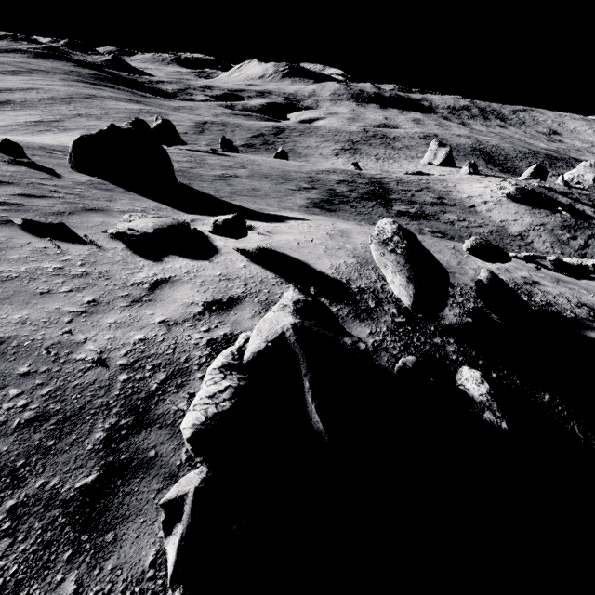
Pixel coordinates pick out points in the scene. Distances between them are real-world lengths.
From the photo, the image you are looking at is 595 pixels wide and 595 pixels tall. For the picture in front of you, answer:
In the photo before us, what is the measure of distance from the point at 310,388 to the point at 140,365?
1649mm

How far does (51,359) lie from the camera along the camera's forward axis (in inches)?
105

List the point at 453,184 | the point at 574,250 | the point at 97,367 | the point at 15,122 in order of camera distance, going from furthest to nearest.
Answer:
the point at 15,122 → the point at 453,184 → the point at 574,250 → the point at 97,367

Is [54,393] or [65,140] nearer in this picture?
[54,393]

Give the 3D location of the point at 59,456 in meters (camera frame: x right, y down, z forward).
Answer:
(-1.65, 1.10, 2.05)

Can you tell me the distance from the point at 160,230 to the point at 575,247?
25974 millimetres

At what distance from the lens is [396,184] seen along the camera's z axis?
2580cm

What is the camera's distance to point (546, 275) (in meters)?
8.38

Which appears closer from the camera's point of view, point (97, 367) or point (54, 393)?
point (54, 393)

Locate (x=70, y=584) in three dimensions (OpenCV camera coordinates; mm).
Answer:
(-1198, 1512, 1568)

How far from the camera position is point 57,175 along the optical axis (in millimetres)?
8594

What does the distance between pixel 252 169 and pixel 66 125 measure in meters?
58.1

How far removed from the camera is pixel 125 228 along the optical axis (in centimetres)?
586

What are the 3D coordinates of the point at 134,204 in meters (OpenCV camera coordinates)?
(-4.40, -2.52, 8.02)

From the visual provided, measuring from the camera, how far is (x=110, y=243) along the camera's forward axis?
5.27m

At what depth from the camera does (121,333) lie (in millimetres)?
3115

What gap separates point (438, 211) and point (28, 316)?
74.1ft

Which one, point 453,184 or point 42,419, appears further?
point 453,184

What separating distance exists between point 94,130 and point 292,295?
68978 millimetres

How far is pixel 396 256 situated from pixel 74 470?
174 inches

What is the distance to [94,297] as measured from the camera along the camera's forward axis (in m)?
3.63

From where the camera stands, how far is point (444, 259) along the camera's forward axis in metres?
8.30

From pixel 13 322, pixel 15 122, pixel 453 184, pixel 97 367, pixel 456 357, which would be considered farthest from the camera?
pixel 15 122
